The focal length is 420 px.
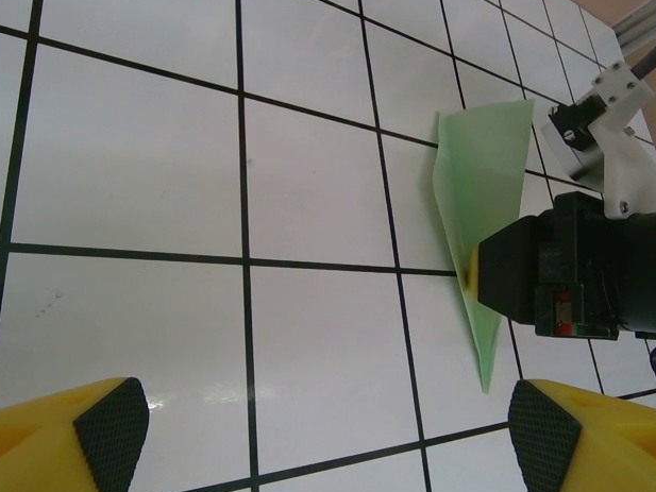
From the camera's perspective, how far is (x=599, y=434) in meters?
0.067

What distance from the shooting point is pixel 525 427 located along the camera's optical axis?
3.43 inches

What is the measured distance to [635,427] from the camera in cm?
7.0

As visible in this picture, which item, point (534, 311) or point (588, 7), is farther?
point (588, 7)

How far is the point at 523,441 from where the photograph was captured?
0.087m

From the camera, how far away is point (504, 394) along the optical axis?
11.05 inches

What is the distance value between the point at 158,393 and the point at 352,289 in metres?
0.114

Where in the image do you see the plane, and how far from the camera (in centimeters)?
[478,184], 31.6 centimeters

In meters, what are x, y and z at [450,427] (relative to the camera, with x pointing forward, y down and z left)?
(0.249, 0.108, -0.072)

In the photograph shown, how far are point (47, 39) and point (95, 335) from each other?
0.457 feet

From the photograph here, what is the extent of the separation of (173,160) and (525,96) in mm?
366

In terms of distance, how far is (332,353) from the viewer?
0.222m

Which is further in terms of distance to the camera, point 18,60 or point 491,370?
point 491,370

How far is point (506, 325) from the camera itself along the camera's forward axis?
0.992 feet

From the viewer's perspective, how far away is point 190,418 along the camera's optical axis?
0.177 metres

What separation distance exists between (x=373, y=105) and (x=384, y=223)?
0.293 feet

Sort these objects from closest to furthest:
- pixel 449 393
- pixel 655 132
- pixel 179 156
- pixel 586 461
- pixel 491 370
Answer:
pixel 586 461
pixel 179 156
pixel 449 393
pixel 491 370
pixel 655 132

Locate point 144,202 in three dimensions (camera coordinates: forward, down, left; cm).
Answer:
(19.3, -2.0, 8.5)
